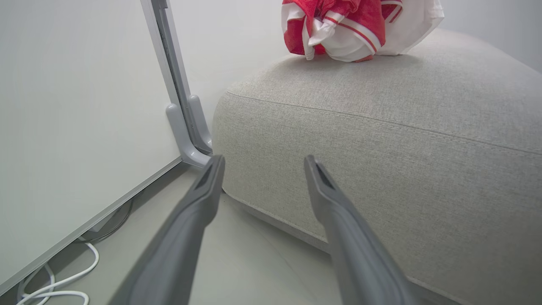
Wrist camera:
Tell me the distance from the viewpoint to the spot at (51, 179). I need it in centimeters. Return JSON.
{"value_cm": 38.7}
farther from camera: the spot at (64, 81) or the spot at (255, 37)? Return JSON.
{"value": "spot at (255, 37)"}
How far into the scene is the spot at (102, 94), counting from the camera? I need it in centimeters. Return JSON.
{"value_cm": 43.3}
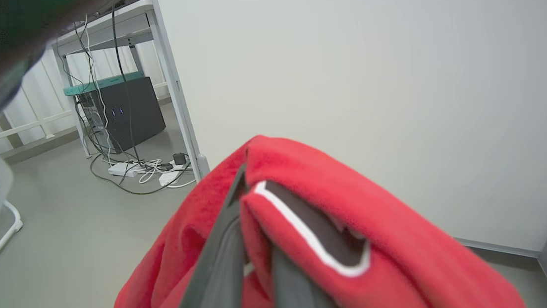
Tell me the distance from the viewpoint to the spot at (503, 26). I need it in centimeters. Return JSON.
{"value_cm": 41.4}
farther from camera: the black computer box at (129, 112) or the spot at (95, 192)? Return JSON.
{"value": "black computer box at (129, 112)"}
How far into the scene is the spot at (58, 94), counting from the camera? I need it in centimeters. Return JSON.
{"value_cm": 213.0}
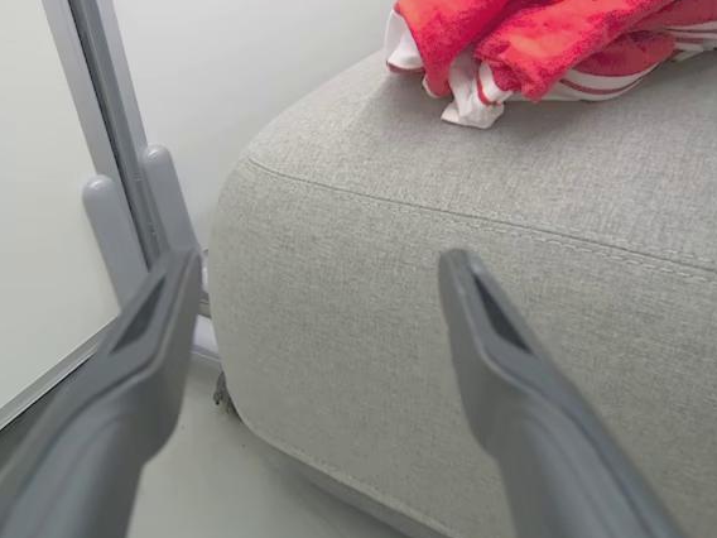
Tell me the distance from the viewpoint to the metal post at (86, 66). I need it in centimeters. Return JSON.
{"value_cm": 58.7}
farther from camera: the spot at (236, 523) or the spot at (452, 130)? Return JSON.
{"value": "spot at (236, 523)"}
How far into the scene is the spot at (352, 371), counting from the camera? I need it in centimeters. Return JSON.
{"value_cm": 38.3}
